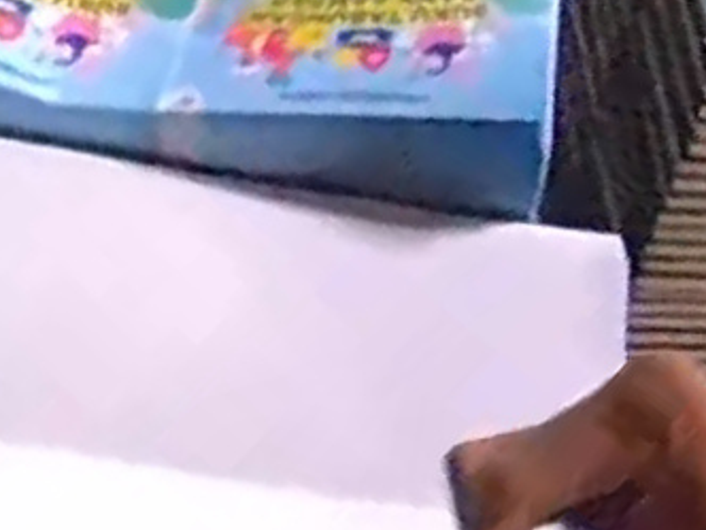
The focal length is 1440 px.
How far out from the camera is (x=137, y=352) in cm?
54.3

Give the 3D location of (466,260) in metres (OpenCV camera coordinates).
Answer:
(0.044, -0.002, 0.559)

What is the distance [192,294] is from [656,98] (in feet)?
2.073

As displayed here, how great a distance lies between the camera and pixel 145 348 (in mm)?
544

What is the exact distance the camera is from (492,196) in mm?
580

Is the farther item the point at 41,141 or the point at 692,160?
the point at 692,160

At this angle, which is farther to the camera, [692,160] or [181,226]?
[692,160]

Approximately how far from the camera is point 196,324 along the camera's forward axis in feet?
1.799

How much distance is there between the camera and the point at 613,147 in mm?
1145

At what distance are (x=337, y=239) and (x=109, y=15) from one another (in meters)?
0.143

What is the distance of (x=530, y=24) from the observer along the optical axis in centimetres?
57.8

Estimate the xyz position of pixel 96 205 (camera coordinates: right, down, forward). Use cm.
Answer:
(-9.7, -2.3, 55.3)

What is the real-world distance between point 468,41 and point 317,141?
0.237 feet

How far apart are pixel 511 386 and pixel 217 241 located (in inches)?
4.92

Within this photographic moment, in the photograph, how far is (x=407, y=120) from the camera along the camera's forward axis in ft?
1.817

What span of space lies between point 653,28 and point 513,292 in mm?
541

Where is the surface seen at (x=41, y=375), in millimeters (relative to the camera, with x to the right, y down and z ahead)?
(-112, 39, 532)

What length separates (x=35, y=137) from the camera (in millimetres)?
580

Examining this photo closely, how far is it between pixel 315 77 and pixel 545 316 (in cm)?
13.0

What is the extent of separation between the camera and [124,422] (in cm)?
53.5
